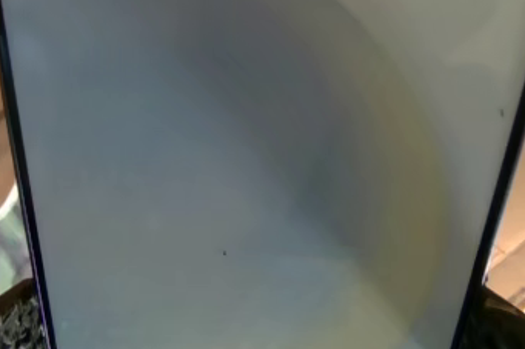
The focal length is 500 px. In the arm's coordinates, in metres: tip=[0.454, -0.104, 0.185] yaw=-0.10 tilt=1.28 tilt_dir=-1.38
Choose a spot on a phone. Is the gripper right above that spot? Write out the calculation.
Phone: at (276, 9)
Spot straight below the gripper: (257, 304)
Offset right in the image ≈ 0.037 m
Offset up in the image ≈ 0.024 m
Image right, in the arm's axes = (cos(yaw), sin(yaw)) = (cos(-0.10), sin(-0.10)) = (0.995, -0.100)
Image up, in the arm's axes = (-sin(yaw), cos(yaw)) = (0.100, 0.995)
Move = offset right × image right + offset up × image up = 0.037 × (0.995, -0.100) + 0.024 × (0.100, 0.995) = (0.039, 0.020) m
New position = tip + move = (0.454, -0.104) + (0.039, 0.020) = (0.493, -0.084) m
Distance to move = √(0.039² + 0.020²) = 0.044 m
Lined up (within 0.02 m)? 0.044 ≥ 0.02, so no
